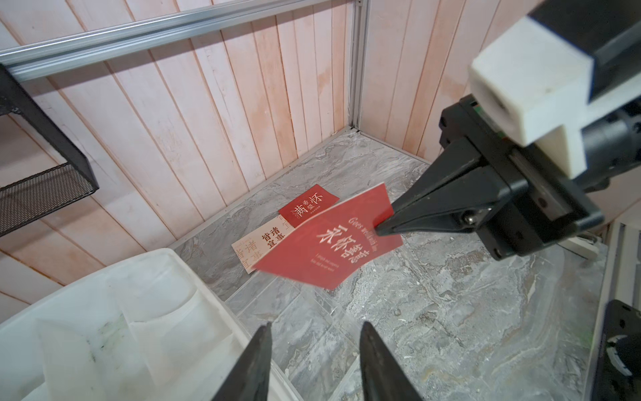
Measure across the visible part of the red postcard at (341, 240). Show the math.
Real size ≈ 8.3 cm
Edges: (285, 277), (391, 208)
Size in the image = √((391 - 285)² + (277 - 208)²) = 126 px
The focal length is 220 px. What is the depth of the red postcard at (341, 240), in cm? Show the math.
Depth = focal length · real size / size in the image = 220 · 8.3 / 126 = 14.5 cm
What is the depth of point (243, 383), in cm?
6.4
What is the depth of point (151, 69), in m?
0.397
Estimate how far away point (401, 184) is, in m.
0.612
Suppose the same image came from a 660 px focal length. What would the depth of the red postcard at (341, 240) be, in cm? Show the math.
Depth = focal length · real size / size in the image = 660 · 8.3 / 126 = 43.5 cm
